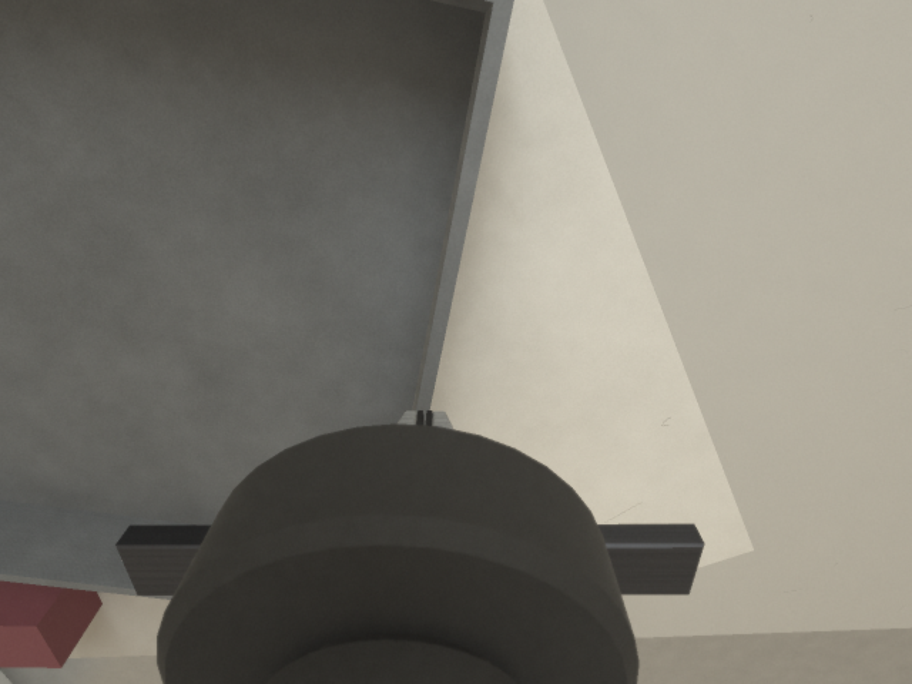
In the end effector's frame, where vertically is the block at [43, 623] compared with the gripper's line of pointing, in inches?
5.3 down
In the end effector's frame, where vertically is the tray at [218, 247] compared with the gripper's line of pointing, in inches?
1.5 up
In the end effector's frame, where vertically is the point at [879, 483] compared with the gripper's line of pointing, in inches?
3.0 down
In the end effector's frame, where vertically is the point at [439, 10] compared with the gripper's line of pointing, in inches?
4.2 up
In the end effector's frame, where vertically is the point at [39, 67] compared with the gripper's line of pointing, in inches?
3.6 up
